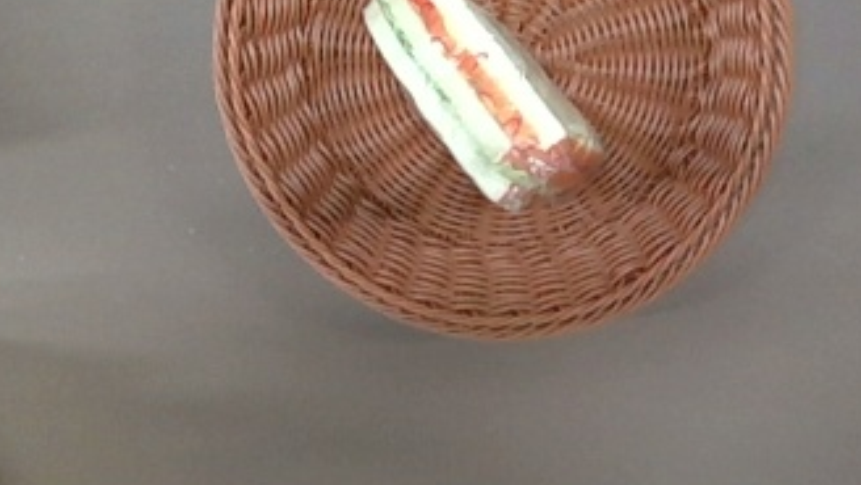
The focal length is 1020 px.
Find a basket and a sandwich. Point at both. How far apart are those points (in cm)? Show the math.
Basket: pixel (311, 218), depth ≈ 54.5 cm
Sandwich: pixel (479, 77), depth ≈ 47.4 cm
Offset across the image ≈ 11.4 cm
Depth offset = 54.5 - 47.4 = 7.1 cm
Distance = √(offset across the image² + depth offset²) = √(11.4² + 7.1²) = 13.4 cm
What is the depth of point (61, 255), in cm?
60.1
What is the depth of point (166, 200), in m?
0.59
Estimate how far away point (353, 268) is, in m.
0.55
